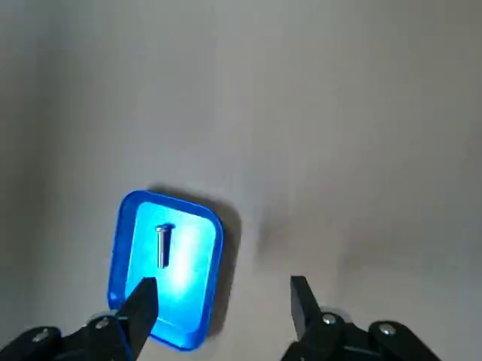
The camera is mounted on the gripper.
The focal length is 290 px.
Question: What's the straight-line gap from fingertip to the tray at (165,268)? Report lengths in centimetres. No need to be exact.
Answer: Approximately 8 cm

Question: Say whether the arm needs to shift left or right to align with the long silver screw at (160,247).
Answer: Left

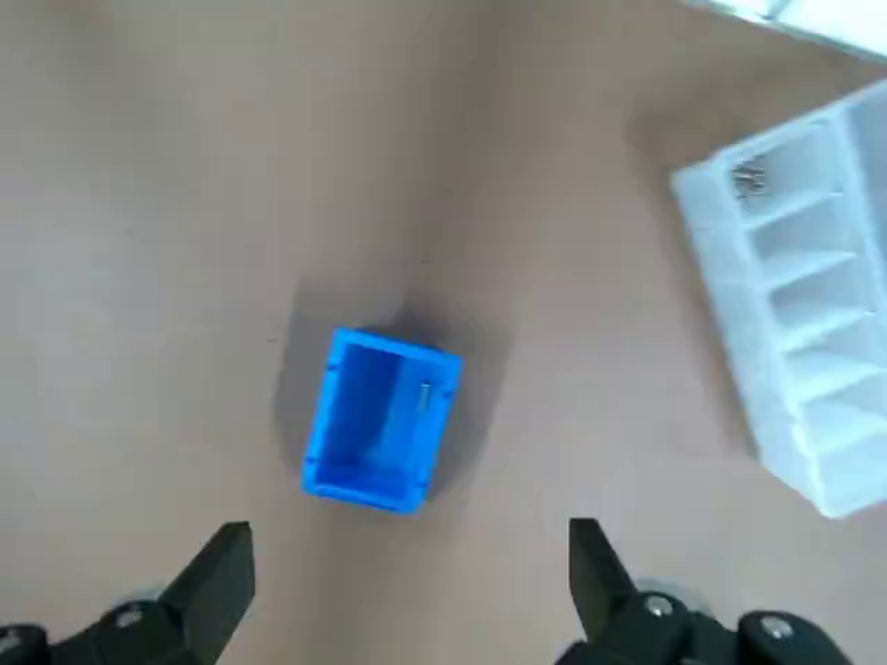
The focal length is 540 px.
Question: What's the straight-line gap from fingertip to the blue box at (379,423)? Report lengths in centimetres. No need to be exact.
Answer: Approximately 40 cm

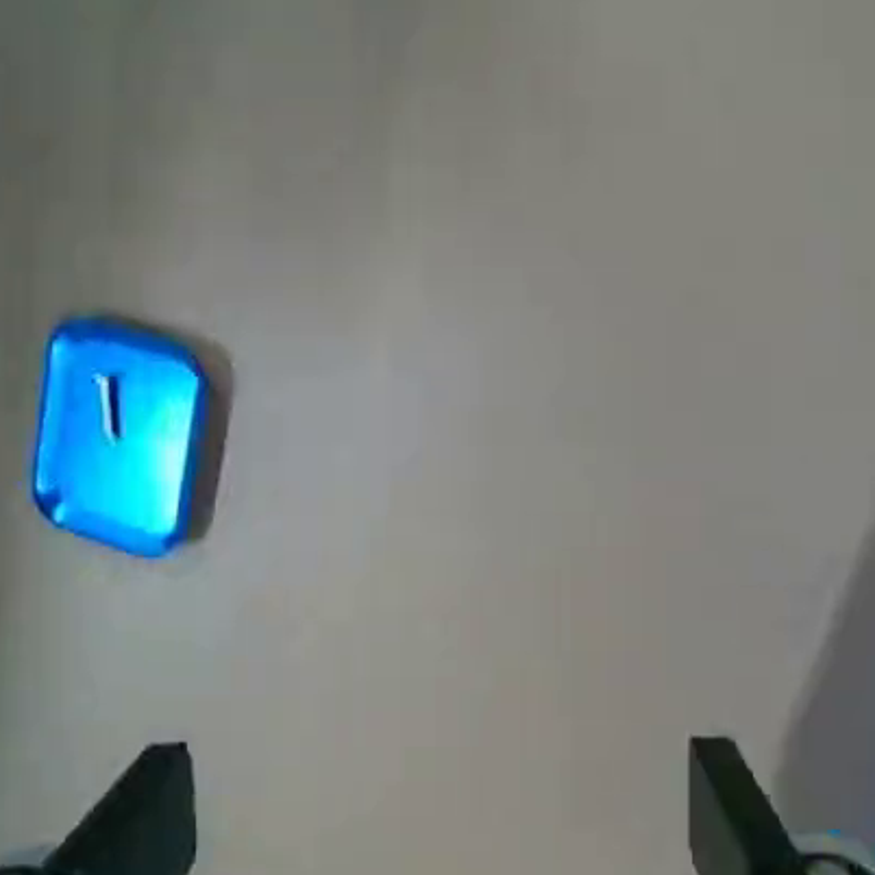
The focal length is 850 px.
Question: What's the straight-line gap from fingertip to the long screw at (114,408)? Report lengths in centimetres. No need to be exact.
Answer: Approximately 32 cm

